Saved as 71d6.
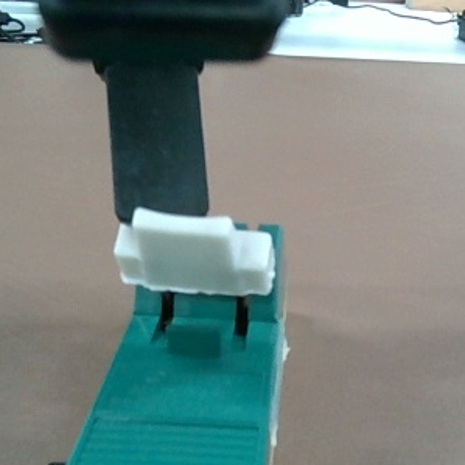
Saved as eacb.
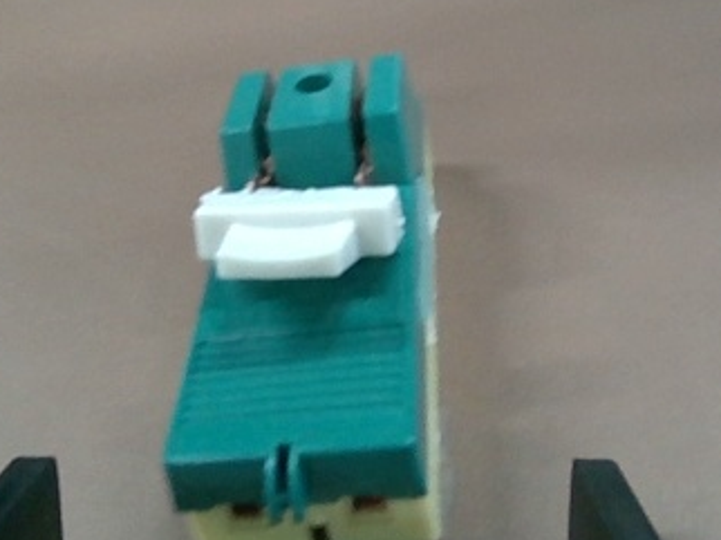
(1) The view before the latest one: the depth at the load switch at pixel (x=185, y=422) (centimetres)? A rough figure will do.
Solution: 14
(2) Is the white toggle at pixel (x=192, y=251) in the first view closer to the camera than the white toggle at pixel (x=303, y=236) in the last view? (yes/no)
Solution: yes
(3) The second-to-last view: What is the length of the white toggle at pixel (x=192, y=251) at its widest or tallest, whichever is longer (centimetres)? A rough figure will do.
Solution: 4
